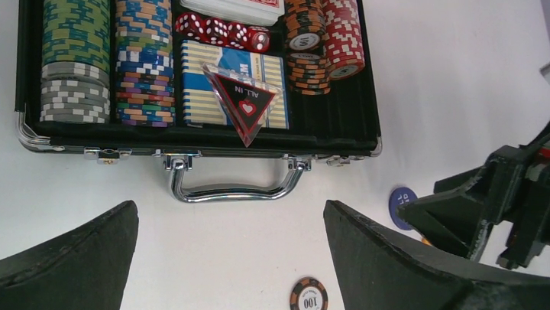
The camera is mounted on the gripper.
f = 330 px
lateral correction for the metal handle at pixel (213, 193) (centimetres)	1.5 to the left
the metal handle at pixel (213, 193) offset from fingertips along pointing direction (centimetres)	7.0
